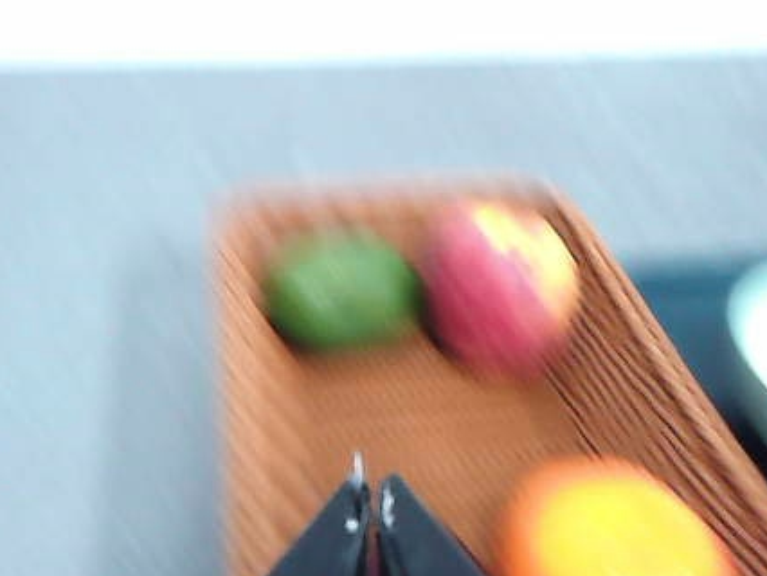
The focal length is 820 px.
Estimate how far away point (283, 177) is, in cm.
58.3
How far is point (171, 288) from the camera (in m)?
0.48
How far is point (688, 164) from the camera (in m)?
0.62
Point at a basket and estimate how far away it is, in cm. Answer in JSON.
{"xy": [461, 434], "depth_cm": 38.6}
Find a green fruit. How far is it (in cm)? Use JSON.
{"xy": [339, 288], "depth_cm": 38.8}
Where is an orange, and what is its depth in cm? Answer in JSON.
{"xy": [614, 567], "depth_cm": 26.8}
